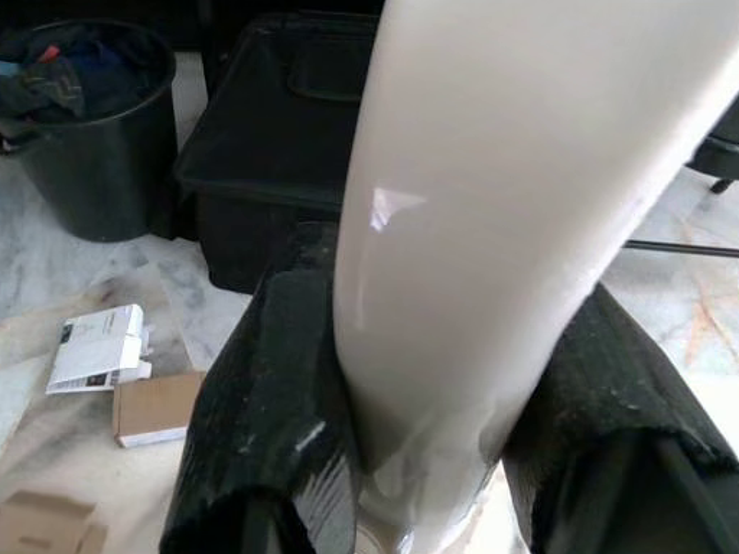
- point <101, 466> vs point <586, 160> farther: point <101, 466>
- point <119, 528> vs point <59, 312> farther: point <59, 312>
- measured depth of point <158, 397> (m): 0.785
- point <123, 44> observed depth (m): 0.883
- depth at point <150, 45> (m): 0.883
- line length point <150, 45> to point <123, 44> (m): 0.043
